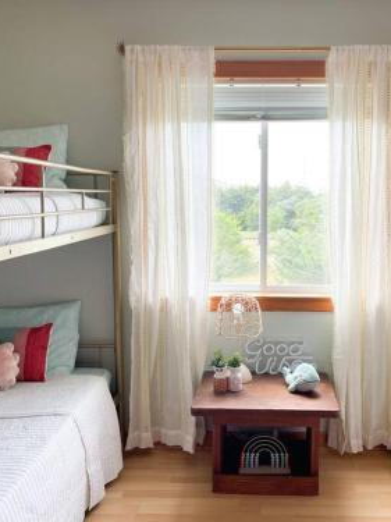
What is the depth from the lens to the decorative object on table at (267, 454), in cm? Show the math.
Edges: (239, 455), (289, 455)
Real size parallel to the image plane: about 25.1 cm
Size in the image = 289 - 239 = 50 px
Focal length: about 530 px
Depth = focal length * real size / size in the image = 530 * 25.1 / 50 = 266.1 cm
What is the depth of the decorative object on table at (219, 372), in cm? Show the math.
Edges: (218, 350), (221, 393)
Real size parallel to the image plane: about 22.7 cm
Size in the image = sqrt((221 - 218)^2 + (393 - 350)^2) = 43 px
Depth = focal length * real size / size in the image = 530 * 22.7 / 43 = 279.8 cm
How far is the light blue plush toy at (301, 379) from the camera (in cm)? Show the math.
Edges: (283, 376), (320, 376)
Real size parallel to the image plane: about 19.3 cm
Size in the image = 320 - 283 = 37 px
Depth = focal length * real size / size in the image = 530 * 19.3 / 37 = 276.5 cm
